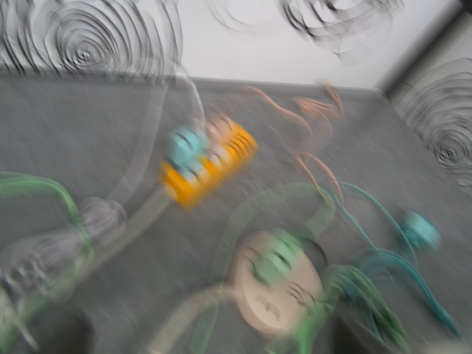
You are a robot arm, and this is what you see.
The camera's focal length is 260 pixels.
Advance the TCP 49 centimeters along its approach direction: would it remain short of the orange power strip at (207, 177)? nope
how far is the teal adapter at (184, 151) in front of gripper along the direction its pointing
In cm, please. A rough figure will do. 22 centimeters from the fingertips.
